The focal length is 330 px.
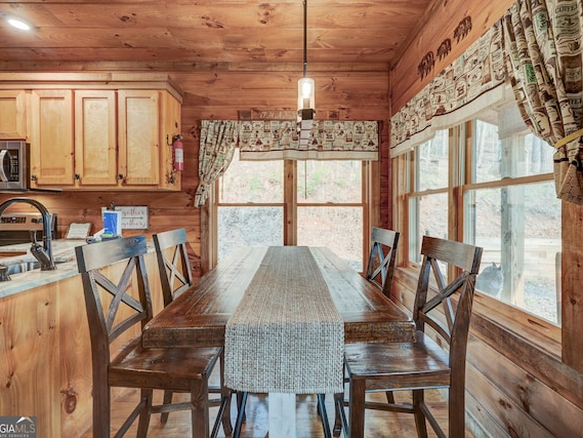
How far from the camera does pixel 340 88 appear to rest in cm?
320

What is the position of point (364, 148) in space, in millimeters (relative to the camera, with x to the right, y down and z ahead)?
(692, -672, 3147)

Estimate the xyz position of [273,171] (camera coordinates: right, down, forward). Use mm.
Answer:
(-180, -464, 3280)

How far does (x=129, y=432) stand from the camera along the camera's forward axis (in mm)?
1794

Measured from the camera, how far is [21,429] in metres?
1.42

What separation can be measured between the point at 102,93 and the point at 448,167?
2.80 metres

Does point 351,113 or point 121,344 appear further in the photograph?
point 351,113

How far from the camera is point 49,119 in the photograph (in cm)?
288

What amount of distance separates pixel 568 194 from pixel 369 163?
7.40 feet

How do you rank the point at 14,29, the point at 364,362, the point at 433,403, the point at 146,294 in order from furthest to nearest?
the point at 14,29
the point at 433,403
the point at 146,294
the point at 364,362

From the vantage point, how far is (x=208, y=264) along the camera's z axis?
323 cm

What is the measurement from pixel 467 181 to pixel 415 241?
976 mm

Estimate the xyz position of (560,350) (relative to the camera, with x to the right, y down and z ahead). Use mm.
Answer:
(1002, 487, 1215)

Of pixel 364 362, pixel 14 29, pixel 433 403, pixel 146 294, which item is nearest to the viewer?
pixel 364 362

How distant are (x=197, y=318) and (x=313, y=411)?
1.24 m

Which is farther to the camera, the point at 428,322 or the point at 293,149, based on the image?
the point at 293,149

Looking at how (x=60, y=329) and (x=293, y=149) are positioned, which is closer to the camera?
(x=60, y=329)

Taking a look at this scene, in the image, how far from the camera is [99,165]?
2891 millimetres

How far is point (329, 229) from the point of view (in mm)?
3308

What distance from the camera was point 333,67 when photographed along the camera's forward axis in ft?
10.4

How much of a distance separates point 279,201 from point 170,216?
105 cm

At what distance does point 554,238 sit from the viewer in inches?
52.9

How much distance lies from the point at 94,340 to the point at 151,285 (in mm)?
1366
